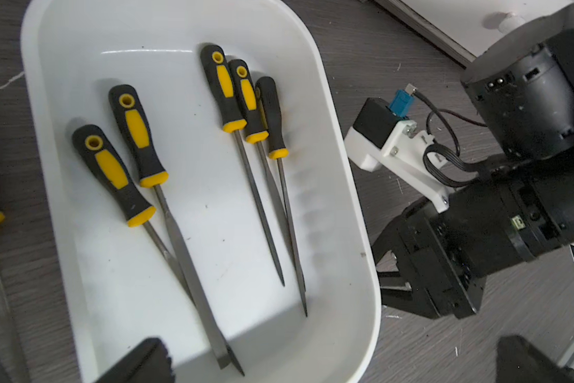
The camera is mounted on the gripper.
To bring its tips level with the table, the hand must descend 160 mm.
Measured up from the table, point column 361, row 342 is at 63 mm.
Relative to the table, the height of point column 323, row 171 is 46 mm.
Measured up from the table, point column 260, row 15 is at 53 mm.
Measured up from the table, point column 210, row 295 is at 0 mm.
